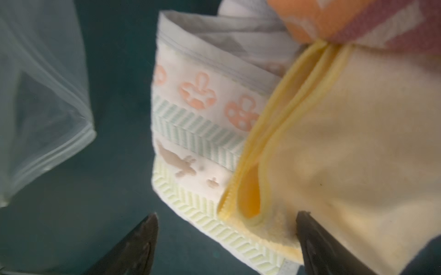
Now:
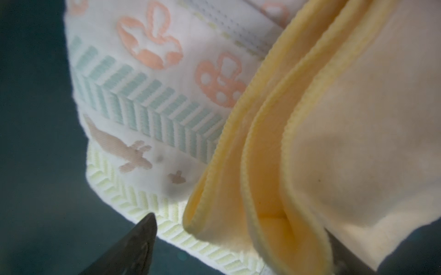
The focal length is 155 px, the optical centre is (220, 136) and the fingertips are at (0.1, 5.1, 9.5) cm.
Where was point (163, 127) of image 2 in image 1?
[203, 146]
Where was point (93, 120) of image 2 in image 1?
[162, 143]
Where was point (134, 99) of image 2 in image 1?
[186, 128]
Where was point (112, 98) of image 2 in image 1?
[174, 129]
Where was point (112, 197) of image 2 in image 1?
[168, 196]
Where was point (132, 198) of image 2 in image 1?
[182, 196]
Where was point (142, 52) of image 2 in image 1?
[192, 100]
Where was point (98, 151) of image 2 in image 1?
[162, 163]
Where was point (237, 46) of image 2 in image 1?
[252, 90]
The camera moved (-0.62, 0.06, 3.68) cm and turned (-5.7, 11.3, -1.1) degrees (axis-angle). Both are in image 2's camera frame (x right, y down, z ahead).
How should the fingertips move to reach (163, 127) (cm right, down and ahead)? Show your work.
Same point in image 1: (203, 146)
Lens distortion: small
Corrected for the turn = (203, 146) rotated by (5.7, -11.3, 1.1) degrees = (171, 130)
Disparity in x = 171 - 163 = 8 px, too small to triangulate
Depth: about 9.9 cm
Right of the camera = (x - centre x) * depth / focal length = (163 - 220) * 9.9 / 155 = -3.6 cm
Down from the camera = (y - centre y) * depth / focal length = (127 - 136) * 9.9 / 155 = -0.6 cm
From the fingertips = (right, down, depth) - fingertips = (-3.6, -0.6, 9.9) - (0.1, 5.1, 9.5) = (-3.7, -5.7, 0.4) cm
Is that point where the fingertips would close? no
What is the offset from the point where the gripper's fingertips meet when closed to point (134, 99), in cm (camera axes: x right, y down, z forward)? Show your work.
Same point in image 1: (186, 128)
Lens distortion: small
Corrected for the turn = (186, 128) rotated by (5.7, -11.3, 1.1) degrees = (152, 110)
Disparity in x = 152 - 134 = 18 px
Pixels from centre = 152 - 220 = -68 px
Depth = (focal length * move right - pixels from centre * move ahead) / disparity = (155 * (-0.62) - (-68) * 3.68) / 18 = (-96.1 - (-250.24)) / 18 = 154.14 / 18 = 8.6 cm
Right of the camera: about -4.8 cm
Down from the camera: about -1.9 cm
From the fingertips = (right, down, depth) - fingertips = (-4.8, -1.9, 8.6) - (0.1, 5.1, 9.5) = (-4.9, -7.0, -0.9) cm
Is that point where the fingertips would close? no
